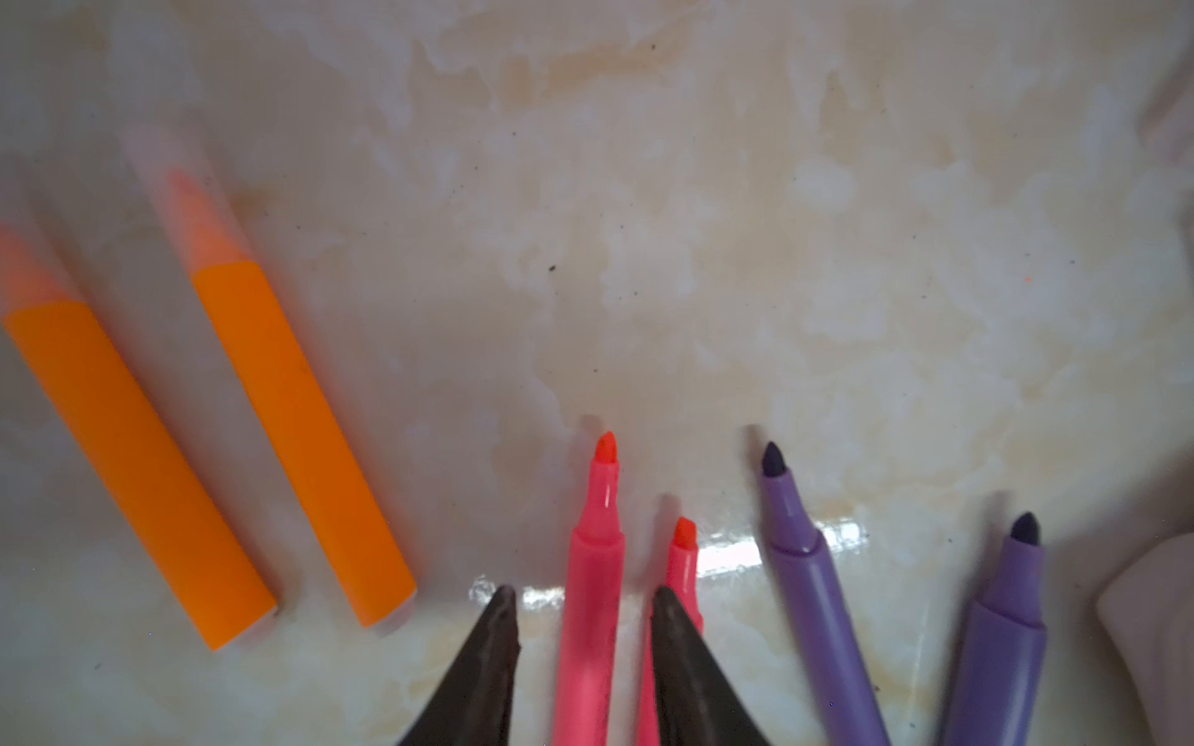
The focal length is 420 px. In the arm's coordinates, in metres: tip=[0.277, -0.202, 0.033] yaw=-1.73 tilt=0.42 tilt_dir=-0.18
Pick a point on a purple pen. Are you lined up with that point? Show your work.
Purple pen: at (802, 561)
Spot straight below the gripper: (577, 574)
Gap right in the image ≈ 0.059 m
Gap up in the image ≈ 0.003 m
Image right, in the arm's axes = (cos(yaw), sin(yaw)) = (cos(-1.73), sin(-1.73)) = (-0.159, -0.987)
Image up, in the arm's axes = (-sin(yaw), cos(yaw)) = (0.987, -0.159)
Move = gap right × image right + gap up × image up = 0.059 × (-0.159, -0.987) + 0.003 × (0.987, -0.159) = (-0.006, -0.059) m
Goal = tip + move = (0.277, -0.202) + (-0.006, -0.059) = (0.271, -0.261) m
Length of the move = √((-0.006)² + (-0.059)²) = 0.059 m
Lined up (within 0.02 m)? 0.059 ≥ 0.02, so no
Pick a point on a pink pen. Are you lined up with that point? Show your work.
Pink pen: at (599, 539)
Spot straight below the gripper: (577, 574)
Gap right in the image ≈ 0.006 m
Gap up in the image ≈ 0.008 m
Image right, in the arm's axes = (cos(yaw), sin(yaw)) = (cos(-1.73), sin(-1.73)) = (-0.159, -0.987)
Image up, in the arm's axes = (-sin(yaw), cos(yaw)) = (0.987, -0.159)
Move = gap right × image right + gap up × image up = 0.006 × (-0.159, -0.987) + 0.008 × (0.987, -0.159) = (0.007, -0.007) m
Goal = tip + move = (0.277, -0.202) + (0.007, -0.007) = (0.284, -0.209) m
Length of the move = √(0.007² + (-0.007)²) = 0.010 m
Lined up (within 0.02 m)? 0.010 < 0.02, so yes
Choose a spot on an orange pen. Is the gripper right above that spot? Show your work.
Orange pen: at (171, 166)
Spot straight below the gripper: (577, 574)
Gap right in the image ≈ -0.109 m
Gap up in the image ≈ 0.102 m
Image right, in the arm's axes = (cos(yaw), sin(yaw)) = (cos(-1.73), sin(-1.73)) = (-0.159, -0.987)
Image up, in the arm's axes = (-sin(yaw), cos(yaw)) = (0.987, -0.159)
Move = gap right × image right + gap up × image up = -0.109 × (-0.159, -0.987) + 0.102 × (0.987, -0.159) = (0.118, 0.091) m
Goal = tip + move = (0.277, -0.202) + (0.118, 0.091) = (0.395, -0.111) m
Length of the move = √(0.118² + 0.091²) = 0.149 m
Lined up (within 0.02 m)? 0.149 ≥ 0.02, so no
